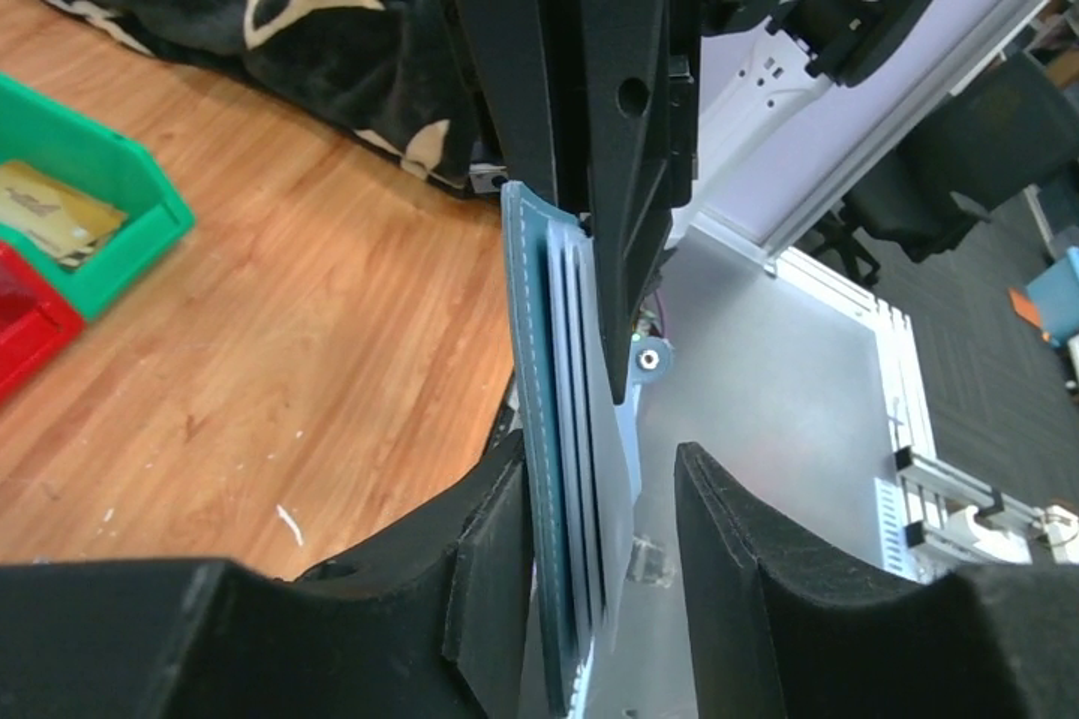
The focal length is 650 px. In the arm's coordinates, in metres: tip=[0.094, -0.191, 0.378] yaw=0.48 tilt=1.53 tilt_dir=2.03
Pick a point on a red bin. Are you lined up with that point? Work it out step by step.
Red bin: pixel (29, 321)
Going straight down, the gripper lands at: (604, 446)
Error right in the image ≈ -0.250 m
Error up in the image ≈ 0.182 m
Image right, in the arm's axes = (cos(yaw), sin(yaw)) = (cos(0.48), sin(0.48)) = (0.887, 0.462)
Image up, in the arm's axes = (-sin(yaw), cos(yaw)) = (-0.462, 0.887)
Move = error right × image right + error up × image up = -0.250 × (0.887, 0.462) + 0.182 × (-0.462, 0.887) = (-0.306, 0.046) m
New position = tip + move = (0.094, -0.191) + (-0.306, 0.046) = (-0.212, -0.145) m
Distance to move = √((-0.306)² + 0.046²) = 0.309 m
Lined up (within 0.02 m)? 0.309 ≥ 0.02, so no
